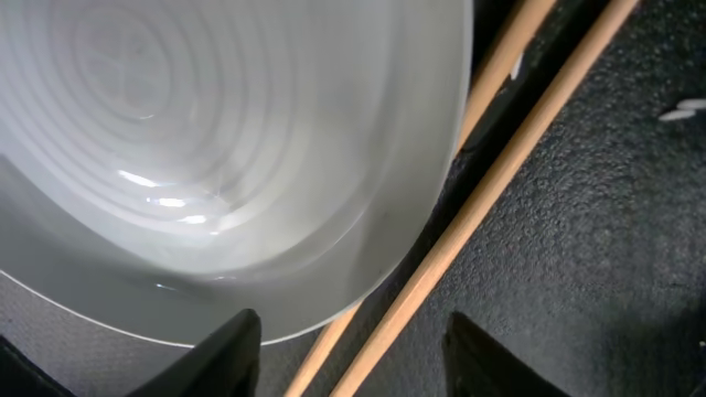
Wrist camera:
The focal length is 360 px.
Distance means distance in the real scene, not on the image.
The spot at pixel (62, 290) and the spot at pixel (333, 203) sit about 108 mm from each other.
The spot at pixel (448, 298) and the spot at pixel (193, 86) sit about 106 mm from each other.
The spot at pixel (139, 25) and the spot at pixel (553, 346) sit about 166 mm from each other.
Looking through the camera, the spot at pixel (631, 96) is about 84 mm away.
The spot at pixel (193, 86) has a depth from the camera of 106 mm.
